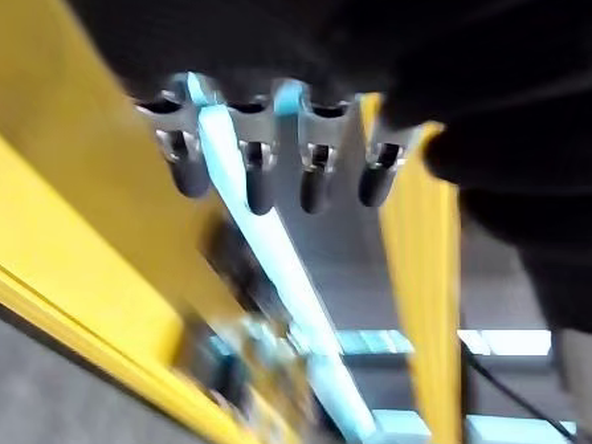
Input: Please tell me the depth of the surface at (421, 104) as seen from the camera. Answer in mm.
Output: 97
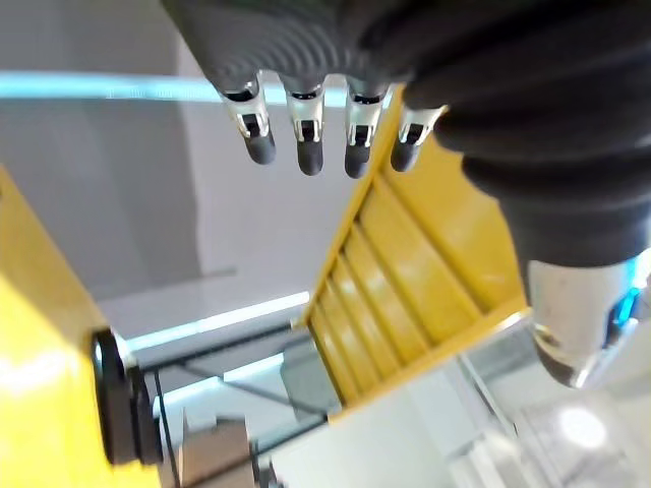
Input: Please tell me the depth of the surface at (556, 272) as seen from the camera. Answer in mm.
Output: 85
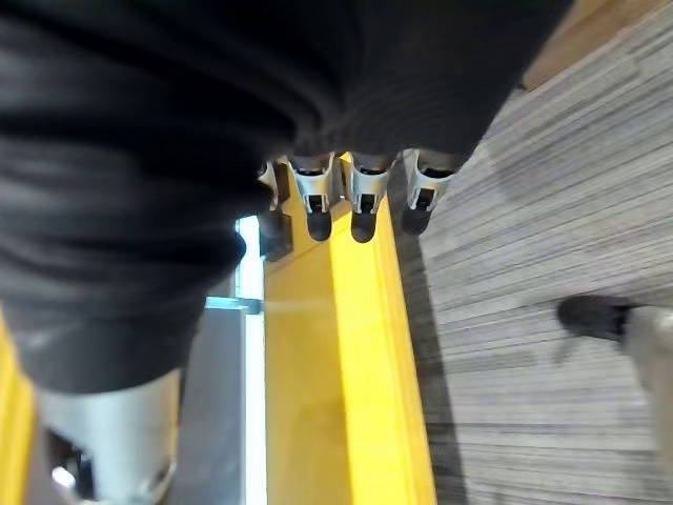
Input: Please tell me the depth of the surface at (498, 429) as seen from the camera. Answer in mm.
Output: 640
